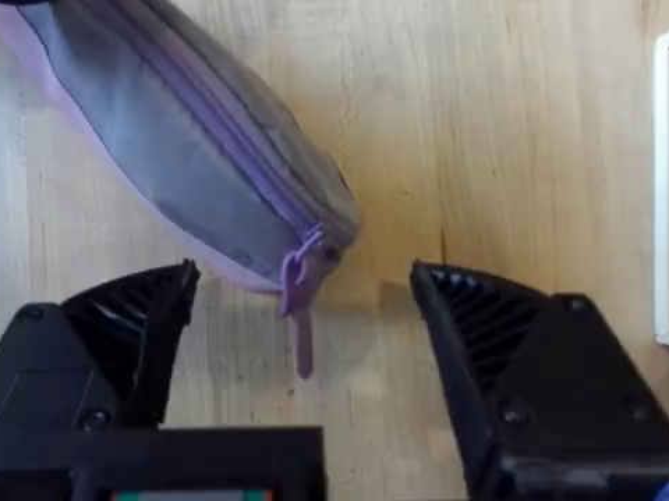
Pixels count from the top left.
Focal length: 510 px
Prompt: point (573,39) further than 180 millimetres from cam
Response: yes

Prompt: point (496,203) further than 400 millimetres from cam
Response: no

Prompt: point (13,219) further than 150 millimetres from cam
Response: yes

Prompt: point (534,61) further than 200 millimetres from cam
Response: yes

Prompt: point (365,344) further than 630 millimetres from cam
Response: no

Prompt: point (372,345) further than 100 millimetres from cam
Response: yes

